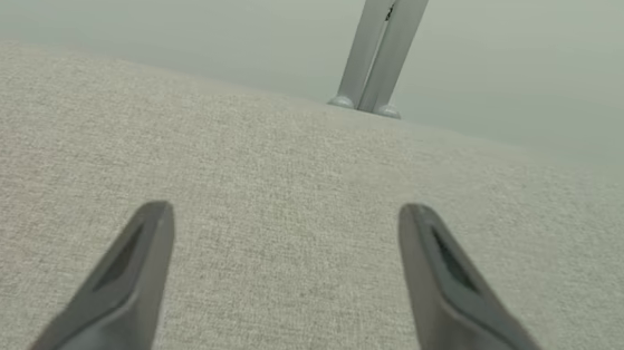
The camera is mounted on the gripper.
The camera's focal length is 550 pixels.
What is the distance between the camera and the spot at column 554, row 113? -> 788mm
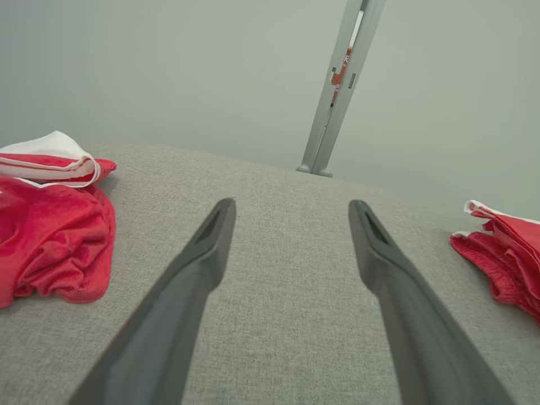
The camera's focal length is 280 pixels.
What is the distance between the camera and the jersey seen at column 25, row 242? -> 192mm
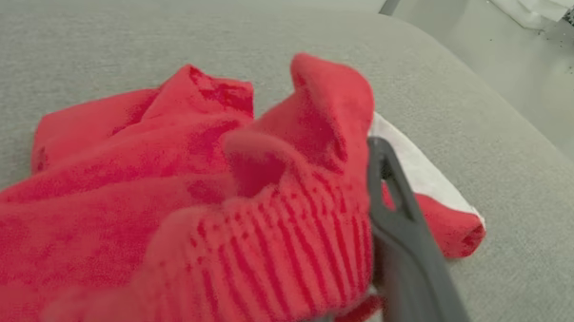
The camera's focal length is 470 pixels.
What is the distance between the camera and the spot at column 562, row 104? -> 1798mm
